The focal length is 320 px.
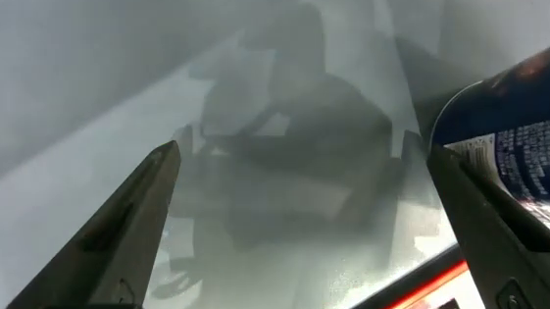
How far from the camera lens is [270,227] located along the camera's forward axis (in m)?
0.144

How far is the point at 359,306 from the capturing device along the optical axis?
137 millimetres

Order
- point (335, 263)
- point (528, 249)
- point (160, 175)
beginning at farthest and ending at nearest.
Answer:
point (335, 263) > point (160, 175) > point (528, 249)

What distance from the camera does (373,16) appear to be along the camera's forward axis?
0.150 m

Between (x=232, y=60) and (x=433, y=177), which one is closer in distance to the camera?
(x=433, y=177)

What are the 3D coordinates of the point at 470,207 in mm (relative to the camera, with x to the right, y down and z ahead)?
(63, 17, 101)

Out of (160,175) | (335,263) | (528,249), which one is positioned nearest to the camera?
(528,249)

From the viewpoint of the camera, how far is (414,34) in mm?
147

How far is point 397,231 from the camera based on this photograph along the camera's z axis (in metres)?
0.139

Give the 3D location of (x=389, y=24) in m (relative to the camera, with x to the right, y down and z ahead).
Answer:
(0.053, -0.060, 0.149)

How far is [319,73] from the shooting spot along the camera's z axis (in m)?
0.149

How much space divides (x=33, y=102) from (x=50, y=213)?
5.5cm

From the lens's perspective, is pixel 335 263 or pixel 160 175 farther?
pixel 335 263

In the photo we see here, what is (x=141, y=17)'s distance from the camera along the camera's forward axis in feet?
0.522

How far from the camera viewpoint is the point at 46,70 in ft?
0.525

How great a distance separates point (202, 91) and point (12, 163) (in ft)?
0.327

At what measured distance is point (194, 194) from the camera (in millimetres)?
148

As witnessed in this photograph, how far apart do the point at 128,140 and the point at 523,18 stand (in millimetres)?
190

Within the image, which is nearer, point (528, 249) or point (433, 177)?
point (528, 249)

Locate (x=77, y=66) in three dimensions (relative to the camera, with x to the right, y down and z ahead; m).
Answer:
(-0.096, -0.043, 0.159)

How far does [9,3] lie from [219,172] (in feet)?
0.449

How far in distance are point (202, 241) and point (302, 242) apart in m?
0.046
